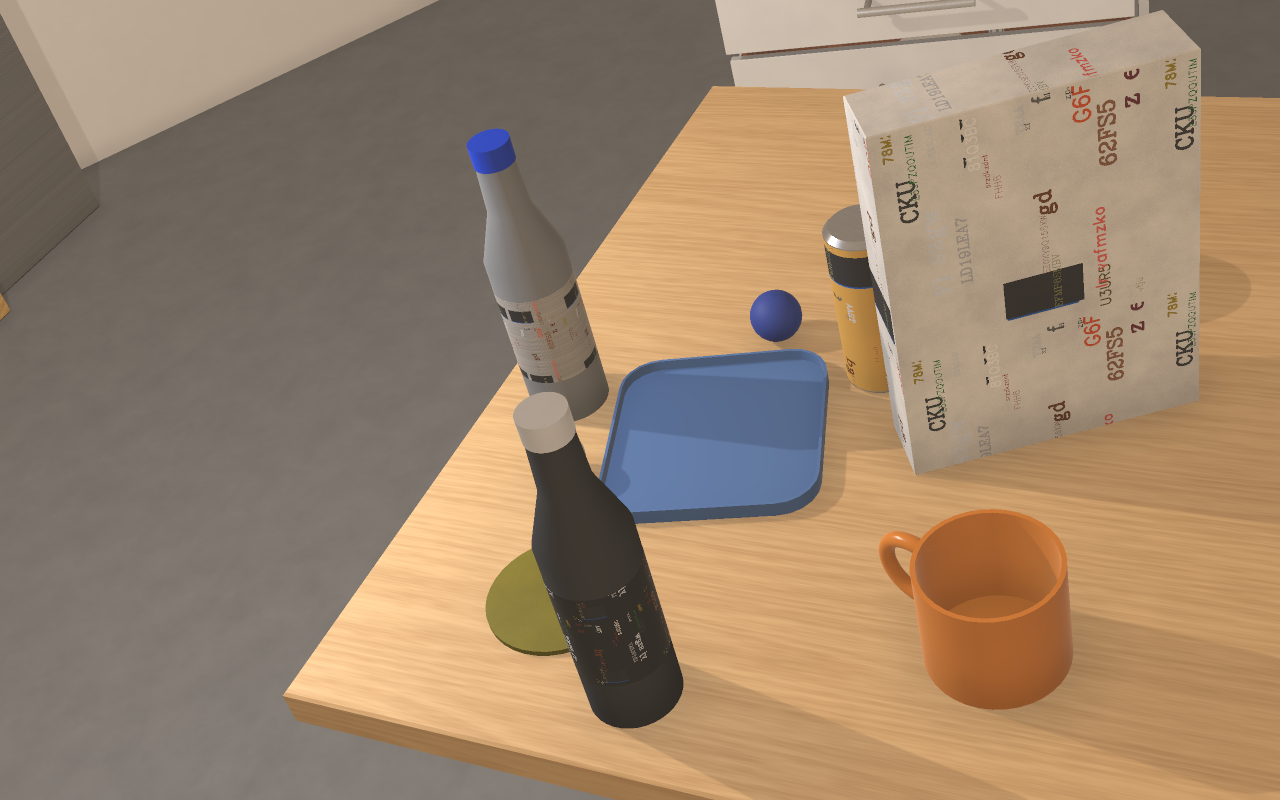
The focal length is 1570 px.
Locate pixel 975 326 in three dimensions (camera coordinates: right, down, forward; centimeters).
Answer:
(21.1, -4.6, 98.8)

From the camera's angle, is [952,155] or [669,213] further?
[669,213]

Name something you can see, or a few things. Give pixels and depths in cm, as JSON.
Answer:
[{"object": "tray", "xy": [719, 436], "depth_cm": 113.0}, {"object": "ball", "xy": [776, 315], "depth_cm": 117.6}]

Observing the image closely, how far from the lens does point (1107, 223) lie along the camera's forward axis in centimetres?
95.4

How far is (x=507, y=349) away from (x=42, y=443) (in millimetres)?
769

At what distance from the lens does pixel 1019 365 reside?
3.323 feet

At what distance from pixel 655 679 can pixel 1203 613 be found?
0.32 meters

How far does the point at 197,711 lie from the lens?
1977 millimetres

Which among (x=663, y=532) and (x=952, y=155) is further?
(x=663, y=532)

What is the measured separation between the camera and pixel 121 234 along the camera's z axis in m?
2.98

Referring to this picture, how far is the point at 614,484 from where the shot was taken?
1.11 meters

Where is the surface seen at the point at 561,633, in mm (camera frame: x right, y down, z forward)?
(-51, 151, 1015)

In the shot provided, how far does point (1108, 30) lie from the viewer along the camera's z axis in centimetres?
92.5

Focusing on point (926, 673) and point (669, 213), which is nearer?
point (926, 673)

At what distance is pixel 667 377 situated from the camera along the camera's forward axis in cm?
119.5

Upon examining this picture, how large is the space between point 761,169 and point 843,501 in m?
0.44

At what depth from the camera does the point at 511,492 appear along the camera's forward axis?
1138 mm

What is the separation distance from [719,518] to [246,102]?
2504 millimetres
